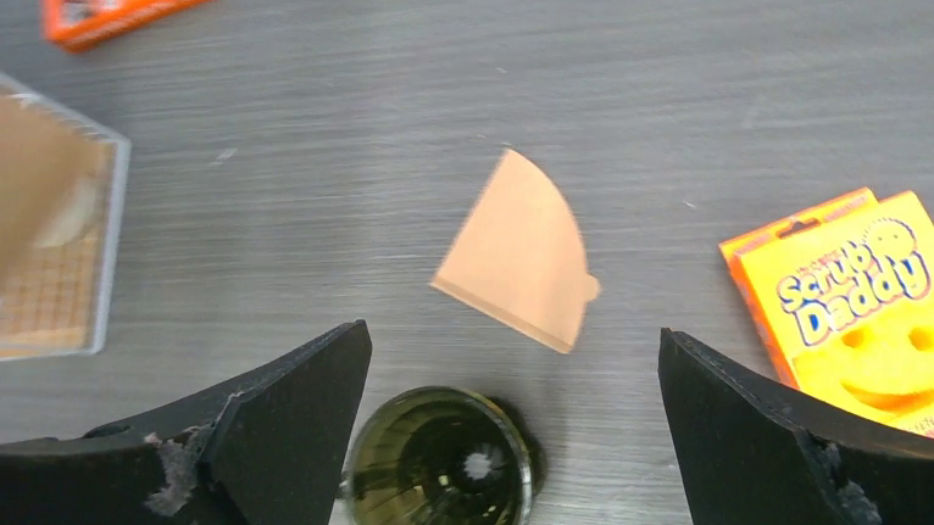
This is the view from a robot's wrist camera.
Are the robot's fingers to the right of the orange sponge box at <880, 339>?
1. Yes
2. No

2

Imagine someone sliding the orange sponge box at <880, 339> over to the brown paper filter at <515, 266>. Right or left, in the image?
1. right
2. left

2

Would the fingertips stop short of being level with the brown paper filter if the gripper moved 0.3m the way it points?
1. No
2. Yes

1

